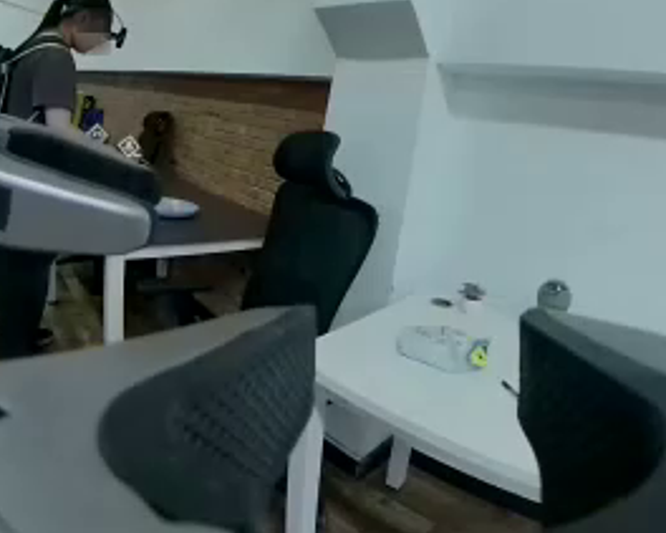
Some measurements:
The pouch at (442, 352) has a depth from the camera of 77.6 centimetres.
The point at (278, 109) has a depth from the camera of 177.5 centimetres.
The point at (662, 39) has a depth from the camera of 58.7 centimetres.
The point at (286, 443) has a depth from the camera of 12.0 centimetres.
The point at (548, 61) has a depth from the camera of 79.0 centimetres.
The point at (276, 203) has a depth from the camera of 136.0 centimetres.
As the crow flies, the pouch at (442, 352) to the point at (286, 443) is 70.6 centimetres.
